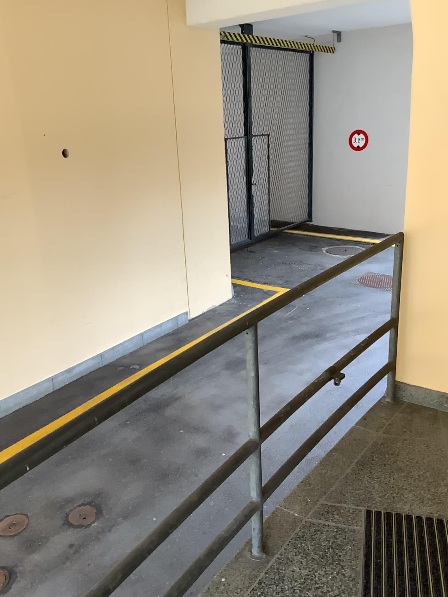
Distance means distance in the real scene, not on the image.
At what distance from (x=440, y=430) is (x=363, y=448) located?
42 centimetres

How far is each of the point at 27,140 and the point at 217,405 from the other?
2.80 meters

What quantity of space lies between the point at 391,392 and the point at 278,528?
4.01ft

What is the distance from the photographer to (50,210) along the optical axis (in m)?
4.91

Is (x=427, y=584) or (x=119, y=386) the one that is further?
(x=427, y=584)

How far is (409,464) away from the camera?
2.47 m

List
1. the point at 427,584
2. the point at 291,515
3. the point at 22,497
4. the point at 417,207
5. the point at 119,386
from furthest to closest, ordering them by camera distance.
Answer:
the point at 22,497 > the point at 417,207 > the point at 291,515 > the point at 427,584 > the point at 119,386

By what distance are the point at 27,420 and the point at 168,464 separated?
1547 millimetres

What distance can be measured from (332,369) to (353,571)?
800 millimetres

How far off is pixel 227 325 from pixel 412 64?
171 centimetres

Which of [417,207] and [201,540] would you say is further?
[201,540]

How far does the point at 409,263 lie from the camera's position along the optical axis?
280 centimetres

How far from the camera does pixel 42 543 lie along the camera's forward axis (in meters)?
3.34

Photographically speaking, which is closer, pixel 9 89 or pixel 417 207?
pixel 417 207

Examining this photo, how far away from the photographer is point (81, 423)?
1.19 metres

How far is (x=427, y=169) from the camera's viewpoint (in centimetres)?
263

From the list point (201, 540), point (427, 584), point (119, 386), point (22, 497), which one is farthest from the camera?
point (22, 497)

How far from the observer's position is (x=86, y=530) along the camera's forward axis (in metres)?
3.43

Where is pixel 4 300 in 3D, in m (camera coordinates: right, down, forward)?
(-1.88, 0.01, 4.67)

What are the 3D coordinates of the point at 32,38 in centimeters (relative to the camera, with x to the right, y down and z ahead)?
(-158, -215, 448)

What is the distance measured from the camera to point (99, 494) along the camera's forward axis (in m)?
3.75

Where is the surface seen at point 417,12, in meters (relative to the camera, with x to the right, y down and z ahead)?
(0.87, -1.29, 2.45)

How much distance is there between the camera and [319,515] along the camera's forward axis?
2.18m
